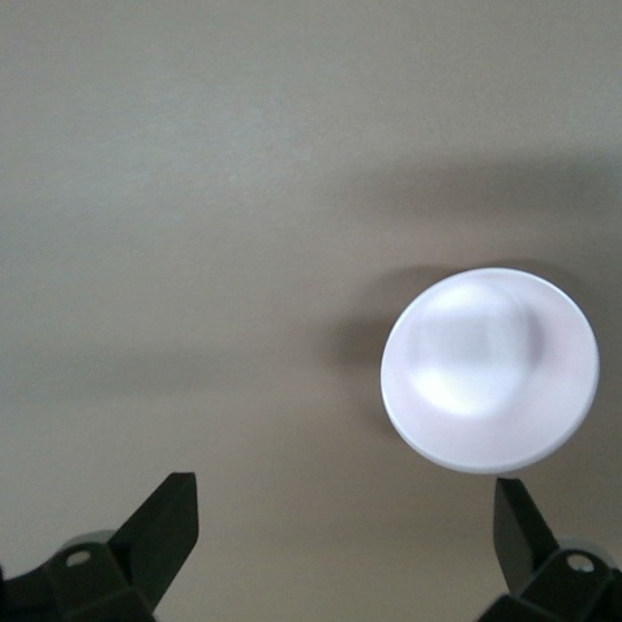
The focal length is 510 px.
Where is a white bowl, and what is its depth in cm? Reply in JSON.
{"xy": [488, 370], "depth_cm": 31.9}
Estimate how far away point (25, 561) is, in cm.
35.9
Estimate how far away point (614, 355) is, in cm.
31.8
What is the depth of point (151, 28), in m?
0.27
